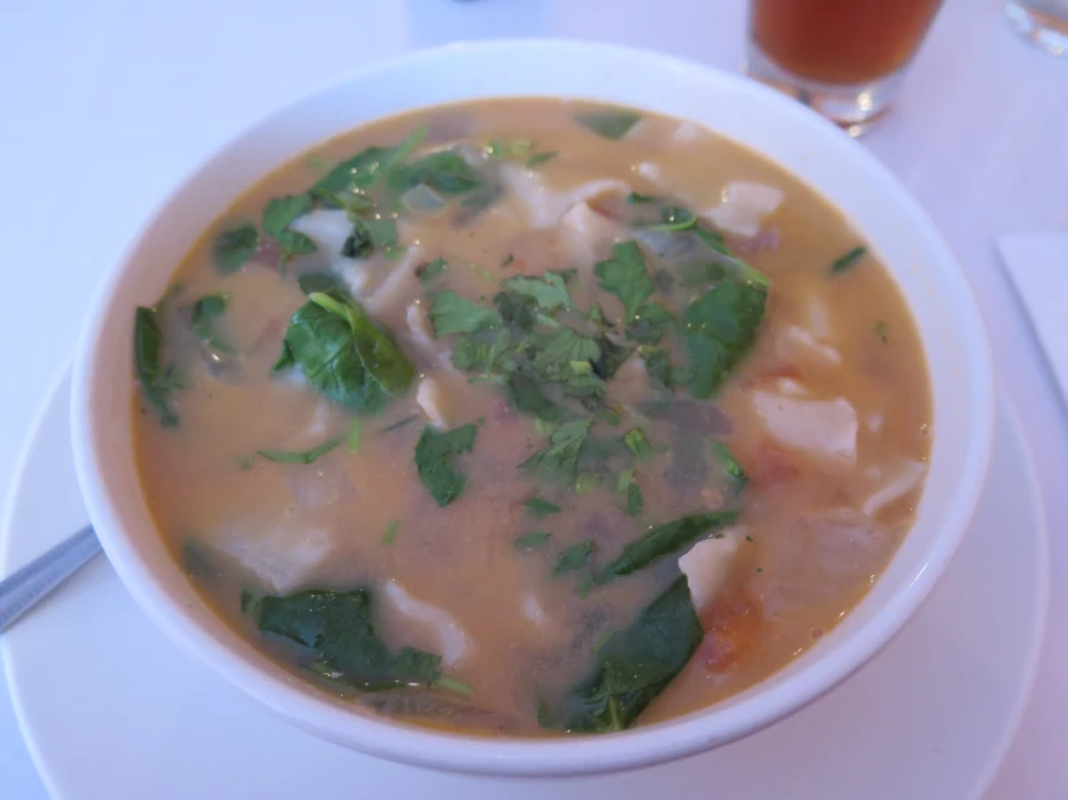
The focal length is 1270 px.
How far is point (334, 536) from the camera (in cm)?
28.3
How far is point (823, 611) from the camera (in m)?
0.27
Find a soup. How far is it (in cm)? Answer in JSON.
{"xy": [532, 416], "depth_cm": 30.0}
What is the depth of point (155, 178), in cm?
40.0
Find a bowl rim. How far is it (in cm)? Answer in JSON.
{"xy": [476, 745], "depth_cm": 23.3}
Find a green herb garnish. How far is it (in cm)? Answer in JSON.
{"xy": [346, 638], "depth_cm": 26.8}
